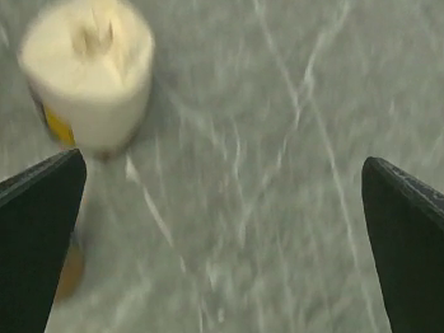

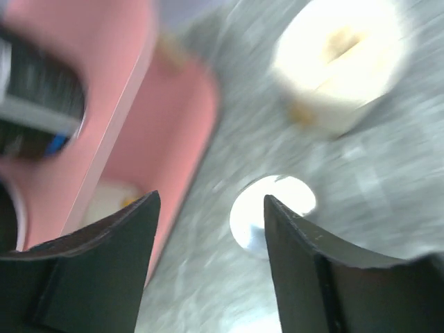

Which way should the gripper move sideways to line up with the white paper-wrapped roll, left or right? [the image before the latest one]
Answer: Left.
